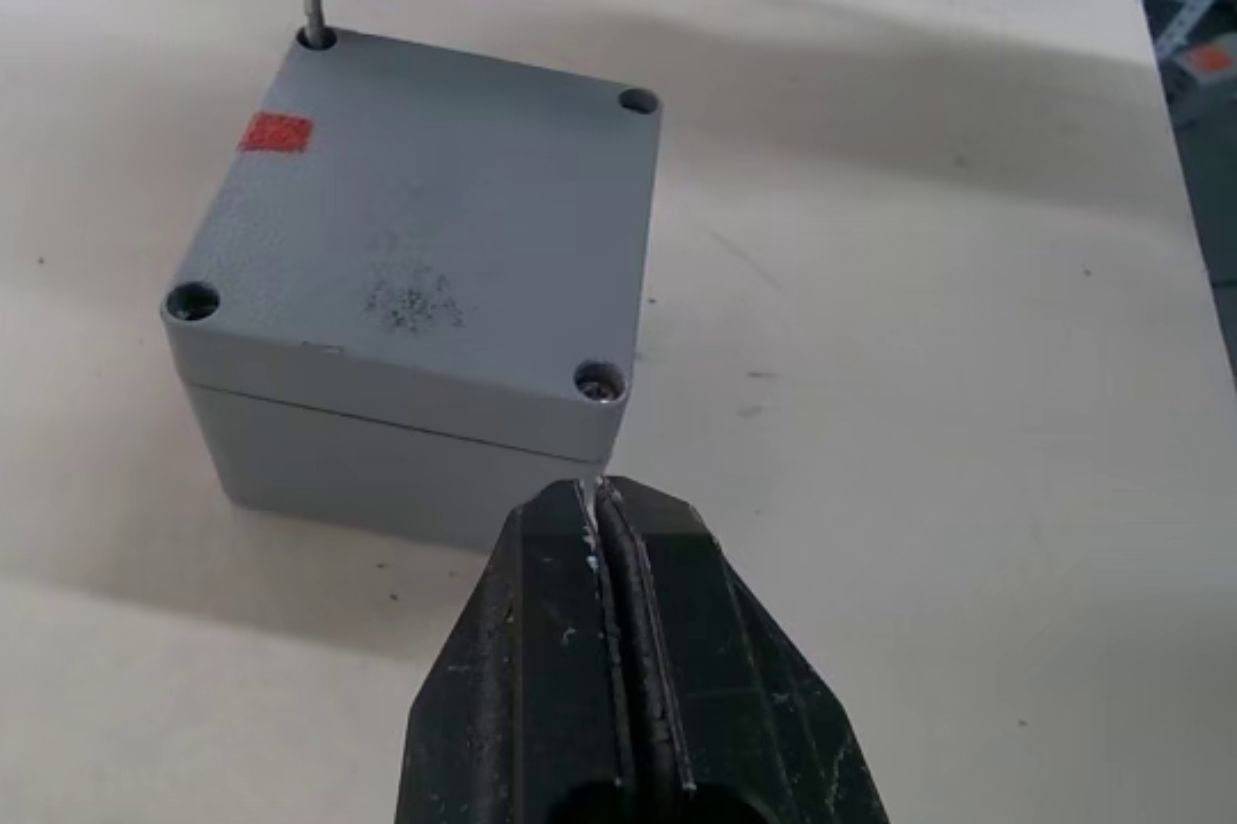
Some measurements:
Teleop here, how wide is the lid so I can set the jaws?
about 0.07 meters

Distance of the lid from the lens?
about 0.15 meters

